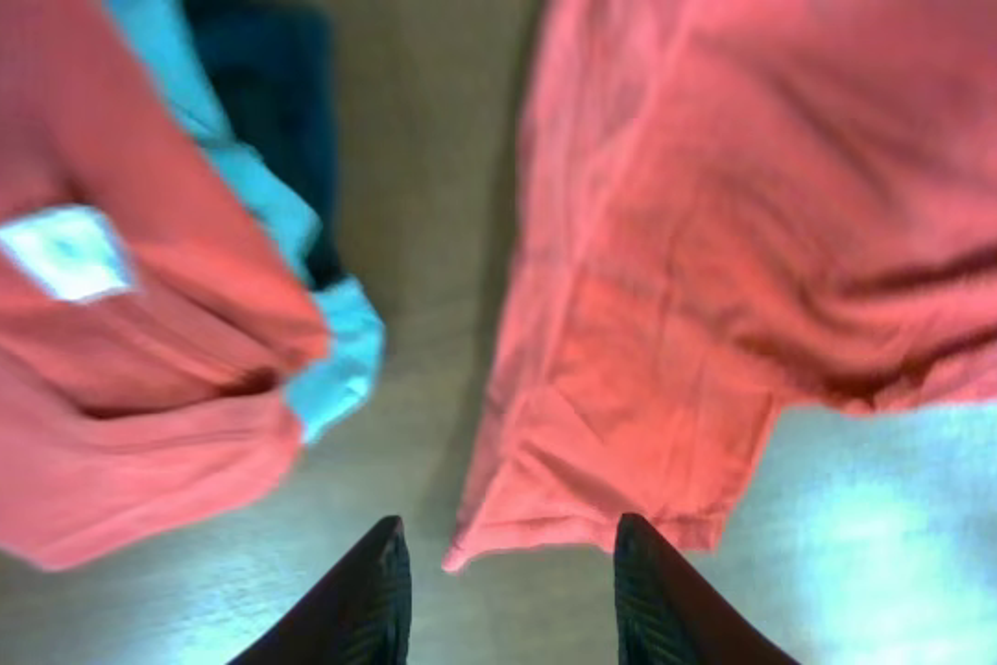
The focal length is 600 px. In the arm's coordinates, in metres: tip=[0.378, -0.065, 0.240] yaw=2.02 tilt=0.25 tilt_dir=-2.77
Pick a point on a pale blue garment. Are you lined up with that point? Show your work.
Pale blue garment: pixel (327, 390)
Where the gripper would land: (508, 303)
Offset right in the image ≈ -0.094 m
Offset up in the image ≈ -0.040 m
Image right, in the arm's axes = (cos(yaw), sin(yaw)) = (cos(2.02), sin(2.02)) = (-0.434, 0.901)
Image up, in the arm's axes = (-sin(yaw), cos(yaw)) = (-0.901, -0.434)
Move = offset right · image right + offset up · image up = -0.094 · (-0.434, 0.901) + (-0.040) · (-0.901, -0.434) = (0.077, -0.067) m
Goal = tip + move = (0.378, -0.065) + (0.077, -0.067) = (0.455, -0.132) m
Length of the move = √(0.077² + (-0.067)²) = 0.102 m
Lined up (within 0.02 m)? 0.102 ≥ 0.02, so no
